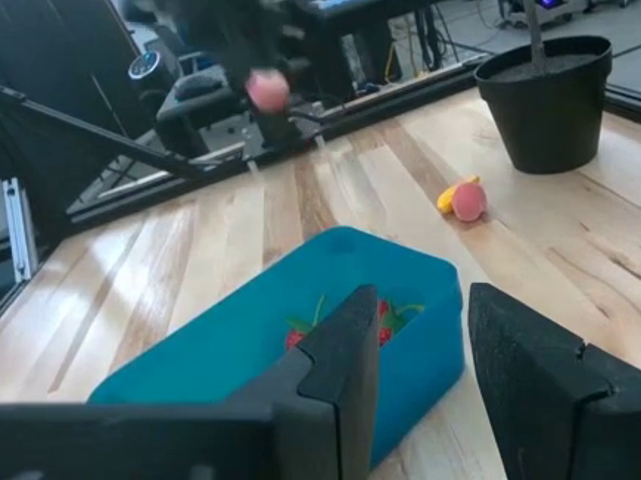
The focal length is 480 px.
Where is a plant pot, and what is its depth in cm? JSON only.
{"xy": [545, 106], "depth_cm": 40.9}
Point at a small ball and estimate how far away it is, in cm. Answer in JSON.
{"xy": [470, 200], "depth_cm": 41.8}
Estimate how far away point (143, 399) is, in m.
0.277
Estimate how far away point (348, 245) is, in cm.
33.8
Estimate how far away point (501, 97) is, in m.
0.423
